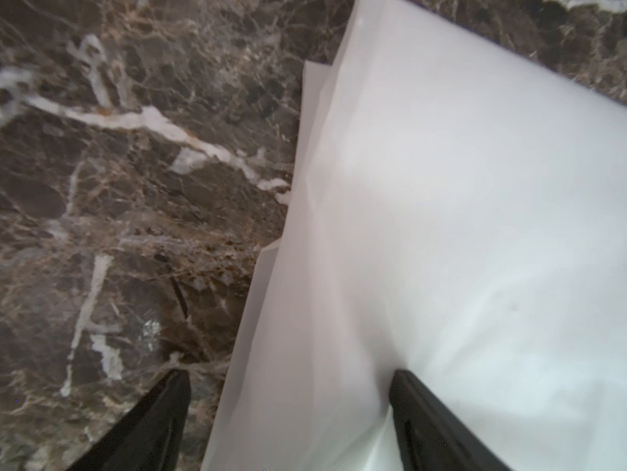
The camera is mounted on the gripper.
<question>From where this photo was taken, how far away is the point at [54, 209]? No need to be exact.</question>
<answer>Around 82 mm</answer>
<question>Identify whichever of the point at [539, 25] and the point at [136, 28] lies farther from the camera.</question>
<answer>The point at [539, 25]</answer>
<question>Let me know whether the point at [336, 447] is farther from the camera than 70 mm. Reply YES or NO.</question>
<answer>YES</answer>
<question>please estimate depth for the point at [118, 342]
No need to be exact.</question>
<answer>Around 94 mm</answer>
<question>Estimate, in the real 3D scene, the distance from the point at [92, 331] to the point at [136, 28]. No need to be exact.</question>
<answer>Around 100 mm</answer>
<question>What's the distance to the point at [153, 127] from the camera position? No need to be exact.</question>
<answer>Around 87 mm</answer>
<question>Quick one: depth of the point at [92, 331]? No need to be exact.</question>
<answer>Around 91 mm</answer>
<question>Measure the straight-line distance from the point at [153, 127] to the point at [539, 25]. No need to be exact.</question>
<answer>Around 162 mm</answer>
